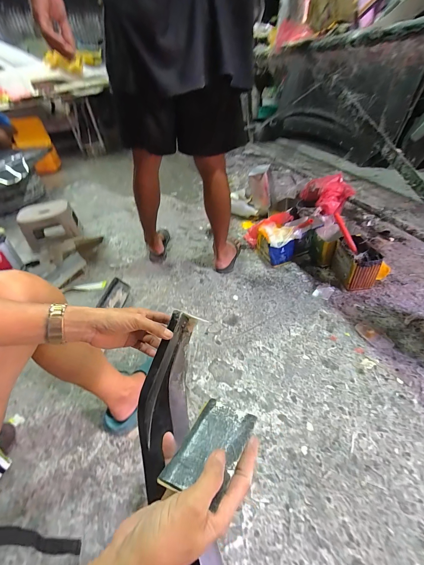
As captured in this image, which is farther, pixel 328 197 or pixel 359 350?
pixel 328 197

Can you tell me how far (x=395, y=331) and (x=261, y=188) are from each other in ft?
3.111

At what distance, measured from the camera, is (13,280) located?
1.320 feet

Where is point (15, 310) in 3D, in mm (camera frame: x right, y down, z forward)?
(-265, 38, 347)

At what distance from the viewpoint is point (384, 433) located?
2.003 feet

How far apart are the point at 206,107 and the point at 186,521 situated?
3.153ft

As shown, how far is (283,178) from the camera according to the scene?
72.55 inches

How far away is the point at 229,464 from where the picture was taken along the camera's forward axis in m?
0.263

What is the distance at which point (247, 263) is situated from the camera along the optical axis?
1.179m

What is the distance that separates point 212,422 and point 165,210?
1.578m

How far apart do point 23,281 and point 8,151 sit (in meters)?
2.456

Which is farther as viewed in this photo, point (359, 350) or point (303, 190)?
point (303, 190)

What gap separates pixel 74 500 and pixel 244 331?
24.00 inches

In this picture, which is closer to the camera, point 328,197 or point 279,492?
point 279,492

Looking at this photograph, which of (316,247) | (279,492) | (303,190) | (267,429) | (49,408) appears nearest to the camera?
(279,492)

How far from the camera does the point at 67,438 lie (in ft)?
2.174

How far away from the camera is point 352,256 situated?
91.9 centimetres

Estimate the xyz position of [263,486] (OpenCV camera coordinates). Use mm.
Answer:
(112, 443, 559)

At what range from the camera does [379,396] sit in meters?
0.674

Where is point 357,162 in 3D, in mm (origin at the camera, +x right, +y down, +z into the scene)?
(1111, -919, 1969)

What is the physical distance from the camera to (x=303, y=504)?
530 millimetres

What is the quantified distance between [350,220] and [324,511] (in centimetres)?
127.2

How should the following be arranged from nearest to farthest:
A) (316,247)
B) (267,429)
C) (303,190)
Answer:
(267,429), (316,247), (303,190)
